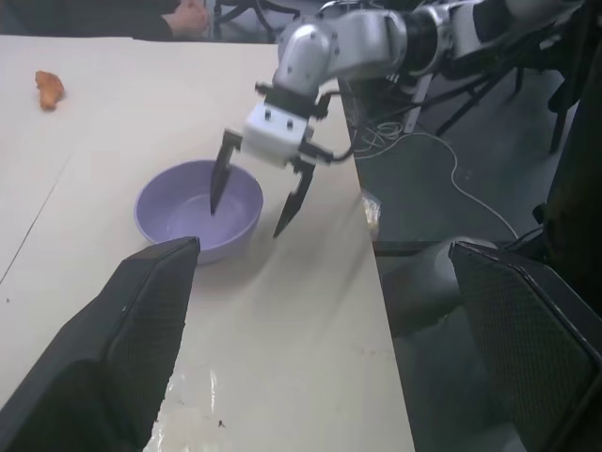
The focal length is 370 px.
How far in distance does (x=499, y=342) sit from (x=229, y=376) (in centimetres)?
28.8

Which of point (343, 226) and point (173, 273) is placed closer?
point (173, 273)

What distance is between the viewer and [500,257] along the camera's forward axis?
0.082 meters

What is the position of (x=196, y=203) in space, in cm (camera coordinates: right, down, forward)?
(-11.9, -2.7, 43.3)

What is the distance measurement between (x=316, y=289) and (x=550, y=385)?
32.2 centimetres

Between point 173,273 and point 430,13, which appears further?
point 430,13

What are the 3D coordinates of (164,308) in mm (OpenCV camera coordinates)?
(-27, 17, 76)

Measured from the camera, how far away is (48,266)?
0.394 meters

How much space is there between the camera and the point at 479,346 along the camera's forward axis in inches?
3.46

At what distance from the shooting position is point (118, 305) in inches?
2.55

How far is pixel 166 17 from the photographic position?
0.930 m

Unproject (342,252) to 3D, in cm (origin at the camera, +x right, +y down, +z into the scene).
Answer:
(4.9, 2.8, 41.4)

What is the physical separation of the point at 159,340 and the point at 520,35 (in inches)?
15.94

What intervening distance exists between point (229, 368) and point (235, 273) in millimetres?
99

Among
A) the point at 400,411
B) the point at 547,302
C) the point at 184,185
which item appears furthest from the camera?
the point at 184,185

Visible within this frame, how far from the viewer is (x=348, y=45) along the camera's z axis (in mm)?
323

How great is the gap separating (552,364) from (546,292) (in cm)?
1.3

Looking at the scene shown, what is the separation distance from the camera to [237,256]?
0.404 metres

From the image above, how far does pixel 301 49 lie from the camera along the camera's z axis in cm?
30.6

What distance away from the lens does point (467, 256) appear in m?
0.095

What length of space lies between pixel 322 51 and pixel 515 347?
0.292 meters

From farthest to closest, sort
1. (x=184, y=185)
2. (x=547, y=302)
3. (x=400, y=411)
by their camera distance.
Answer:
(x=184, y=185), (x=400, y=411), (x=547, y=302)

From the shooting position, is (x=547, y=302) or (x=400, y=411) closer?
(x=547, y=302)
